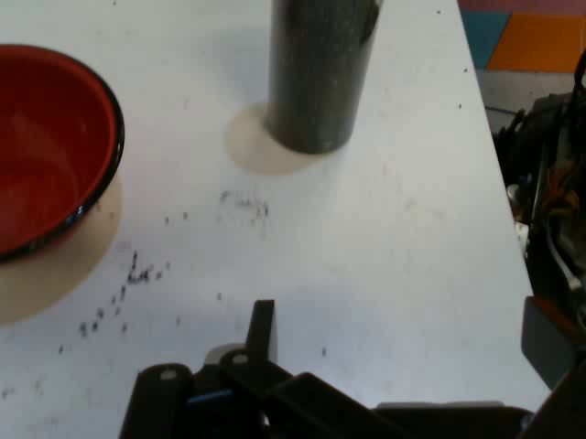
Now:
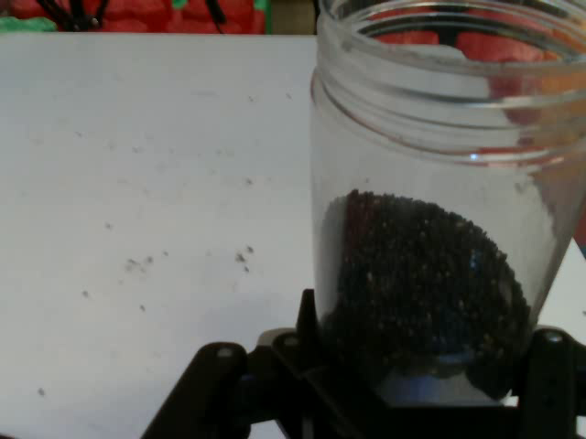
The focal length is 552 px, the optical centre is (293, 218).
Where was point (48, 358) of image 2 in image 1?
[50, 35]
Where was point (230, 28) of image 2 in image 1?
out of view
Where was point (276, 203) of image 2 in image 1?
out of view
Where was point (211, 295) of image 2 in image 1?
out of view
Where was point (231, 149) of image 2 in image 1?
out of view
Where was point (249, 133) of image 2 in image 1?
out of view
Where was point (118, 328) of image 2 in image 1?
[98, 17]
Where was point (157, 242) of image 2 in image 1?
out of view
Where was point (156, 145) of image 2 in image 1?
out of view
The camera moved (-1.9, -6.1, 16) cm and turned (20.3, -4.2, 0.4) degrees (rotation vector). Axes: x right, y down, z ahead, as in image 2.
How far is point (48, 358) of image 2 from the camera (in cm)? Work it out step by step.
Same point in image 1: (50, 35)
Lens distortion: small
With the camera's turn undone = (50, 35) rotated by (-20.3, 4.2, -0.4) degrees = (107, 241)
Parallax in y = 241 - 358 = -117 px
Pixels from centre = 241 - 218 = 23 px
Depth = (focal length × move down - pixels from centre × move ahead) / parallax = (552 × (-6.1) - 23 × 16) / (-117) = (-3367.2 - 368) / (-117) = -3735.2 / (-117) = 31.9 cm
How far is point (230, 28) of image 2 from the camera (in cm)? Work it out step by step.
Same point in image 1: out of view, so can't triangulate
Estimated depth ≈ 89.8 cm
